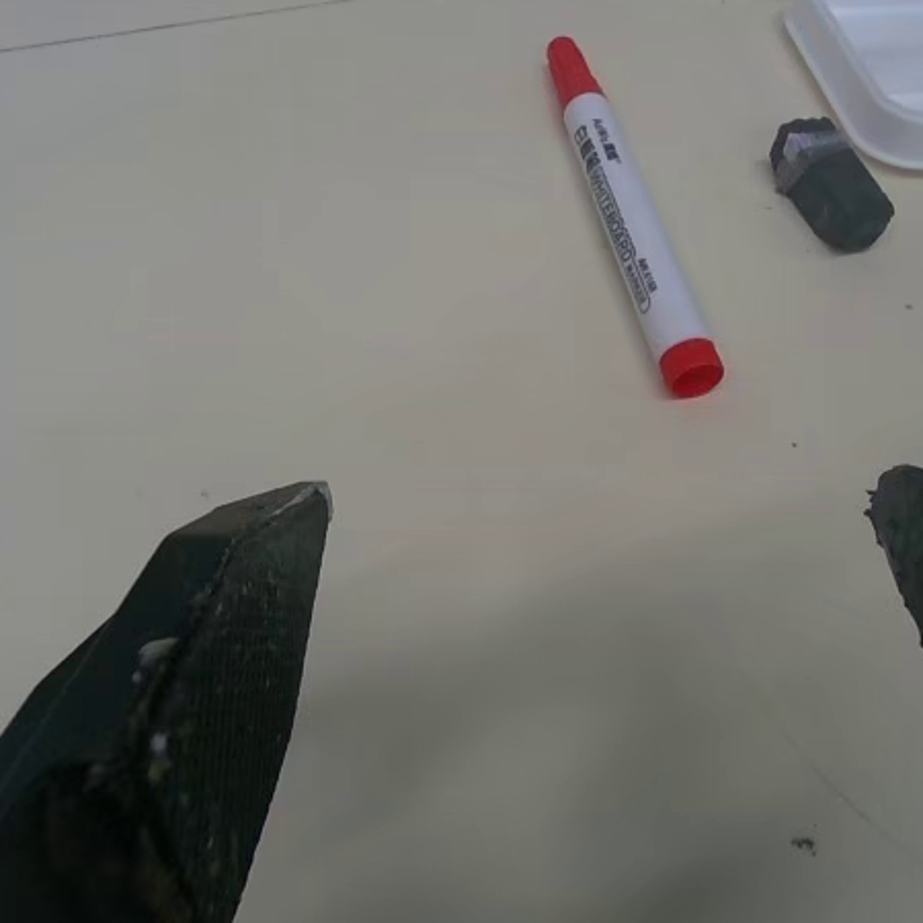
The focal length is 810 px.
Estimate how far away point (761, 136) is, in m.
0.241
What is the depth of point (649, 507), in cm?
17.0
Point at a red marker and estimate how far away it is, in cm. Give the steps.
Location: (671, 318)
Edges: (605, 227), (654, 206)
Span in the image = √((654 - 605)² + (227 - 206)²) = 53 px
True span ≈ 1.3 cm
Distance = focal length × true span / span in the image = 810 × 1.3 / 53 = 19.9 cm
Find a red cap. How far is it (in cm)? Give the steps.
Location: (690, 368)
Edges: (665, 382), (718, 355)
Span in the image = √((718 - 665)² + (382 - 355)²) = 59 px
True span ≈ 1.3 cm
Distance = focal length × true span / span in the image = 810 × 1.3 / 59 = 17.8 cm
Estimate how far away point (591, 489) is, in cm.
17.3
